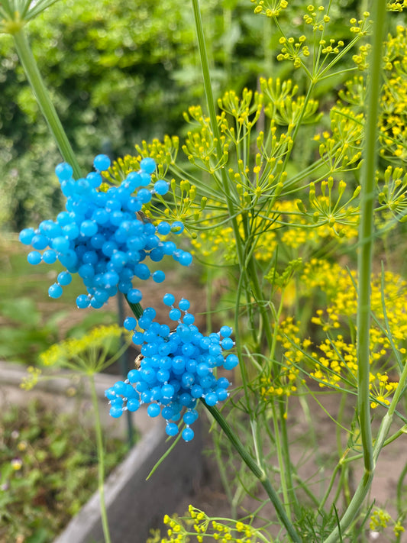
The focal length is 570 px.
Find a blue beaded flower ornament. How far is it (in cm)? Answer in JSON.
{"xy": [104, 234], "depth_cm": 21.0}
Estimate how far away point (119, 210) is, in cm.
20.9
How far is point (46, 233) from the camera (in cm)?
20.7
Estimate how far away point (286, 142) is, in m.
0.265
